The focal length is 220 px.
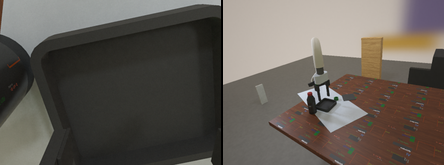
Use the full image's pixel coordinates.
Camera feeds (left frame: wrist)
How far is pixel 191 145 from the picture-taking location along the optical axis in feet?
0.556

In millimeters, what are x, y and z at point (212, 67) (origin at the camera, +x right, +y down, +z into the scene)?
(73, -11, 156)

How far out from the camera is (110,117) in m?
0.168

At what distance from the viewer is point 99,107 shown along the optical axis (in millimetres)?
165

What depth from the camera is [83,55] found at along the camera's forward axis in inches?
5.90

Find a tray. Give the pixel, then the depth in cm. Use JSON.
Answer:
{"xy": [141, 89], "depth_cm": 16.0}

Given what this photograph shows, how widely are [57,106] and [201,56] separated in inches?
4.15

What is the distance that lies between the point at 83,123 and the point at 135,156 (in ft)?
0.158

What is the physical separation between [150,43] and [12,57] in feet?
0.285

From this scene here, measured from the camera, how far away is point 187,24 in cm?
14.4

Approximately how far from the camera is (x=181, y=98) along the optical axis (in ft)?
0.538

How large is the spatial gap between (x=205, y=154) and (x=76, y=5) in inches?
5.51

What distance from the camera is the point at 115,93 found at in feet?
0.528

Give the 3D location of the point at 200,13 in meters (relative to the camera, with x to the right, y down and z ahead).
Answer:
(0.052, -0.040, 0.124)

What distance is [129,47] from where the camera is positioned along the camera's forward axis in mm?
148

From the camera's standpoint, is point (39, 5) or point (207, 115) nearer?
point (39, 5)

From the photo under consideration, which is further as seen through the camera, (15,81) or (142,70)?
(142,70)
